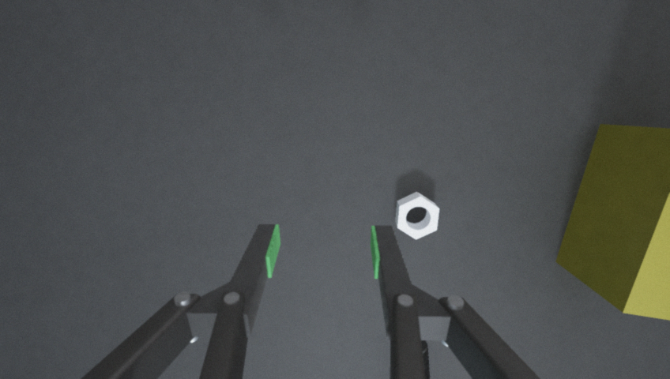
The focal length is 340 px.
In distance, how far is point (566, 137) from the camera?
0.22 meters

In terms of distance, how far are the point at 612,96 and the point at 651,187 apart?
7.0 cm

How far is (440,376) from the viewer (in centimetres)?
26.8

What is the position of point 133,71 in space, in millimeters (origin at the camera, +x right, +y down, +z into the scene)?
(-133, -78, 226)

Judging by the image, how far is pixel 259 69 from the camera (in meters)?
0.22

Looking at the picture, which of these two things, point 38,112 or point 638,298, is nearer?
point 638,298

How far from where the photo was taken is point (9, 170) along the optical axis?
0.25 metres

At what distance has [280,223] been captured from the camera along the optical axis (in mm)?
245

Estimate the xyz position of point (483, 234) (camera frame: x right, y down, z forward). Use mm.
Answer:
(104, 31, 239)

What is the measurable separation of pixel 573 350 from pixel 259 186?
262 millimetres

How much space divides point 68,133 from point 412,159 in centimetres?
23.8

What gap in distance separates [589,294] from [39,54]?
413mm

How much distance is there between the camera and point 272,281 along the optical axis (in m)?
0.26

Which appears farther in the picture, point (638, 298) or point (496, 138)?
point (496, 138)

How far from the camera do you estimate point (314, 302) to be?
259mm

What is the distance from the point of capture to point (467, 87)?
0.22m
